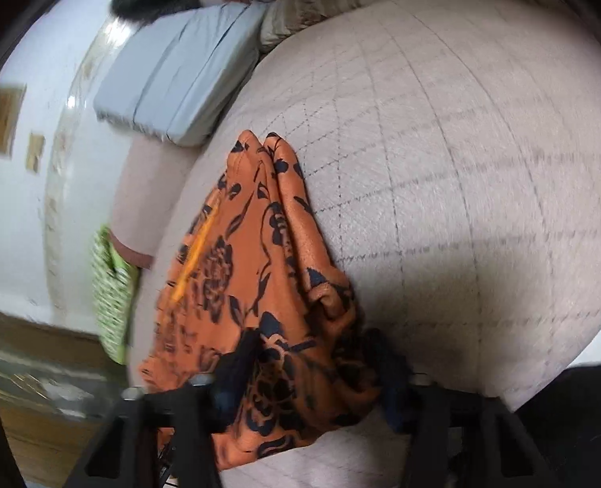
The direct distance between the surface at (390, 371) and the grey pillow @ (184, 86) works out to 580 millimeters.
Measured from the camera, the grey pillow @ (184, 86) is 403 millimeters away.
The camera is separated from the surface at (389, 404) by 65 millimeters.
